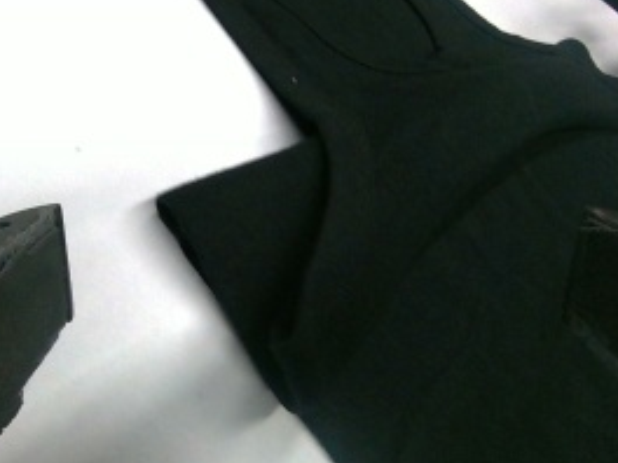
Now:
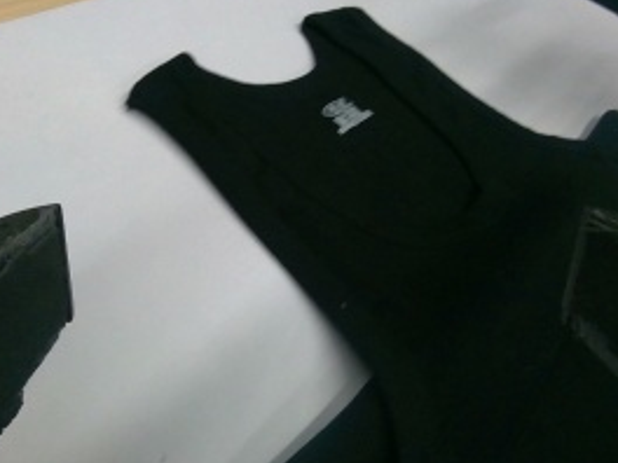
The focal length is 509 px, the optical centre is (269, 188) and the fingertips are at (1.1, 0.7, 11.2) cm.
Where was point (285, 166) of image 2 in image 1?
out of view
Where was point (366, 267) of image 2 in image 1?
[321, 67]
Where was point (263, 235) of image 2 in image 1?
[220, 14]
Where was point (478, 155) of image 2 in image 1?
[442, 27]
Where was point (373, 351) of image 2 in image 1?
[324, 119]
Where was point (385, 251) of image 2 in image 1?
[342, 63]
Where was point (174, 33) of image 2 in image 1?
out of view
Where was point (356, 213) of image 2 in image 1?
[320, 30]
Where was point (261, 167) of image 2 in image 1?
out of view
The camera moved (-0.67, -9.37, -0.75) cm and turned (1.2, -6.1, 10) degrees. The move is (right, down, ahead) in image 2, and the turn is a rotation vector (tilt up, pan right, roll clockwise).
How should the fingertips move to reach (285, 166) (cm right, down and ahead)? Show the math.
Same point in image 1: out of view, so can't triangulate
Estimated depth ≈ 27.1 cm
Right of the camera = (x - centre x) × depth / focal length = (285 - 269) × 27.1 / 509 = 0.9 cm
Down from the camera = (y - centre y) × depth / focal length = (166 - 188) × 27.1 / 509 = -1.2 cm
From the fingertips = (right, down, depth) - fingertips = (0.9, -1.2, 27.1) - (1.1, 0.7, 11.2) = (-0.2, -1.9, 15.9) cm
Between the fingers? no
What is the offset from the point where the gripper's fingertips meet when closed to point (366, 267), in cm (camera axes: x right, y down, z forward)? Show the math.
Same point in image 1: (321, 67)
Lens distortion: small
With the camera's turn undone = (321, 67) rotated by (-1.2, 6.1, -10) degrees = (355, 65)
Disparity in y = 65 - 267 = -202 px
Pixels from centre = 65 - 188 = -123 px
Depth = (focal length × move down - pixels from centre × move ahead) / disparity = (509 × (-9.37) - (-123) × (-0.75)) / (-202) = (-4769.33 - 92.25) / (-202) = -4861.58 / (-202) = 24.1 cm
Right of the camera = (x - centre x) × depth / focal length = (366 - 269) × 24.1 / 509 = 4.6 cm
Down from the camera = (y - centre y) × depth / focal length = (267 - 188) × 24.1 / 509 = 3.7 cm
From the fingertips = (right, down, depth) - fingertips = (4.6, 3.7, 24.1) - (1.1, 0.7, 11.2) = (3.5, 3.0, 12.9) cm
Between the fingers? no
